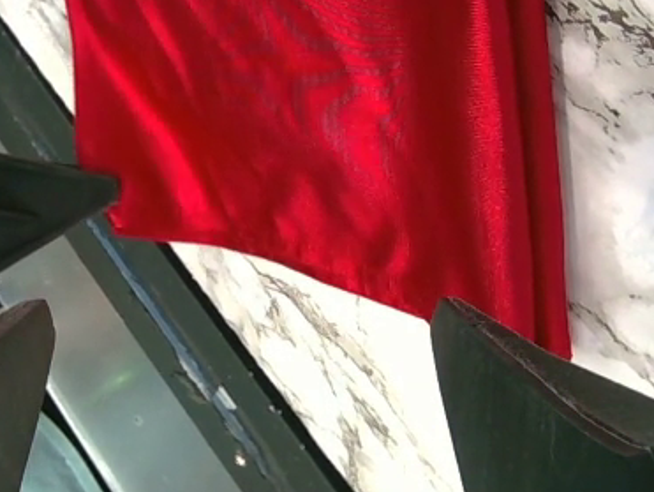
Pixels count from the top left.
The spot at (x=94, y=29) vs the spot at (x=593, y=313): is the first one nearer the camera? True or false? False.
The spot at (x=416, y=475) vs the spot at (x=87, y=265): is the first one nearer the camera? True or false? True.
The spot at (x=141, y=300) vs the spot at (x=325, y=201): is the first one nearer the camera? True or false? False.
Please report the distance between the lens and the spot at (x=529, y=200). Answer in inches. ~7.1 inches.
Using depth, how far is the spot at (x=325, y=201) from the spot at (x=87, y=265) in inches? ~12.1 inches.
